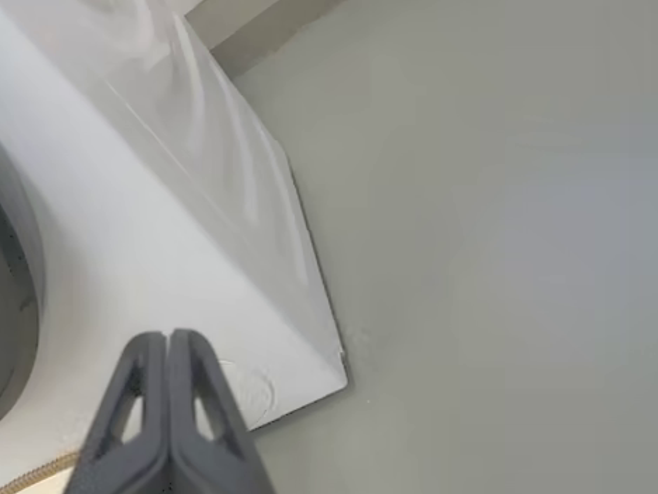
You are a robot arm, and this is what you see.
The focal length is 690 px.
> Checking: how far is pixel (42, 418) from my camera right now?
around 57.4 centimeters
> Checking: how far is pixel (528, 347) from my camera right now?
around 58.4 centimeters
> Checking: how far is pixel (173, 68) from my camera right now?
around 60.9 centimeters
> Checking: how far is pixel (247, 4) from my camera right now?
around 111.2 centimeters
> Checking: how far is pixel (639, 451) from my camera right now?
around 50.0 centimeters
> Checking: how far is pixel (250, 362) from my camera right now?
around 57.4 centimeters
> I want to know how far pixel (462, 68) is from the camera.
around 84.8 centimeters
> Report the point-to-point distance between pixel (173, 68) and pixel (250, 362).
around 27.0 centimeters
